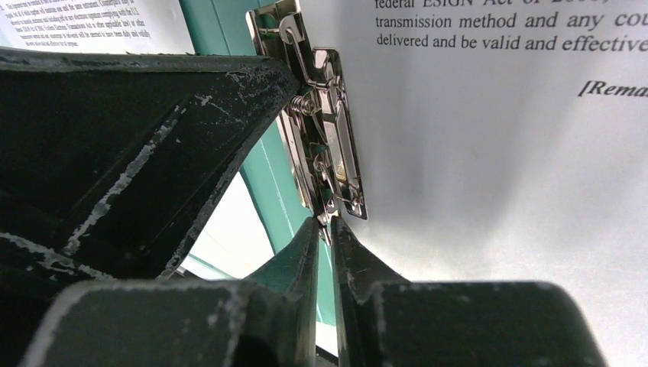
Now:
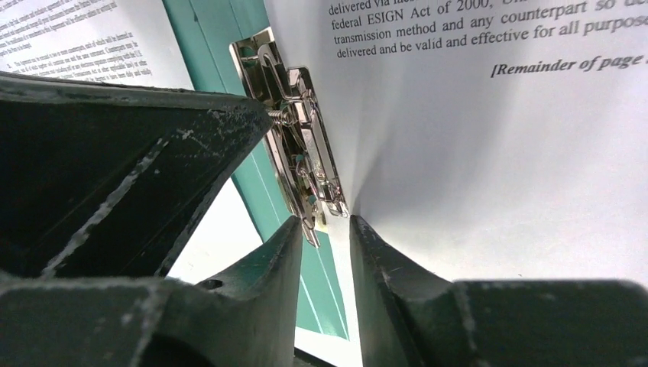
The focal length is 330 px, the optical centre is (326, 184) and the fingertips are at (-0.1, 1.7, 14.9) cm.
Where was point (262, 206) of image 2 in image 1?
[270, 200]
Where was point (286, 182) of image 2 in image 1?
[302, 175]
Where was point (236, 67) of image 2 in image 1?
[252, 38]
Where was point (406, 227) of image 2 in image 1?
[428, 242]
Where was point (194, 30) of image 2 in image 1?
out of view
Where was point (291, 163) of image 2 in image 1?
[309, 154]
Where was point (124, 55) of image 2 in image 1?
[119, 11]
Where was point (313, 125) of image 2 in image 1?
[338, 118]
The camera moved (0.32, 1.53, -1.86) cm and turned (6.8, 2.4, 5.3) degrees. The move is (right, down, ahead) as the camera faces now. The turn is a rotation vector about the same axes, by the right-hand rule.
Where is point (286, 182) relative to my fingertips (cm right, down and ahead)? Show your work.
In image 1: (302, 175)
Lens distortion: small
With the camera's turn undone = (302, 175) rotated by (-6.8, -2.4, -5.3) degrees = (289, 217)
Disparity in y = 217 − 182 = 35 px
Pixels from centre = 217 − 184 = 33 px
Depth = (focal length × move down − pixels from centre × move ahead) / disparity = (330 × 1.53 − 33 × (-1.86)) / 35 = (504.9 − (-61.38)) / 35 = 566.28 / 35 = 16.2 cm
Right of the camera = (x − centre x) × depth / focal length = (286 − 326) × 16.2 / 330 = -2.0 cm
Down from the camera = (y − centre y) × depth / focal length = (182 − 184) × 16.2 / 330 = -0.1 cm
Offset = (right, down, depth) − fingertips = (-2.0, -0.1, 16.2) − (-0.1, 1.7, 14.9) = (-1.9, -1.8, 1.3) cm
Between the fingers? no
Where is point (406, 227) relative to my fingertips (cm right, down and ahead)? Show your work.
In image 1: (428, 242)
Lens distortion: small
With the camera's turn undone = (428, 242) rotated by (-6.8, -2.4, -5.3) degrees = (422, 273)
Disparity in y = 273 − 227 = 46 px
Pixels from centre = 273 − 184 = 89 px
Depth = (focal length × move down − pixels from centre × move ahead) / disparity = (330 × 1.53 − 89 × (-1.86)) / 46 = (504.9 − (-165.54)) / 46 = 670.44 / 46 = 14.6 cm
Right of the camera = (x − centre x) × depth / focal length = (406 − 326) × 14.6 / 330 = 3.5 cm
Down from the camera = (y − centre y) × depth / focal length = (227 − 184) × 14.6 / 330 = 1.9 cm
Offset = (right, down, depth) − fingertips = (3.5, 1.9, 14.6) − (-0.1, 1.7, 14.9) = (3.6, 0.2, -0.3) cm
Between the fingers? maybe
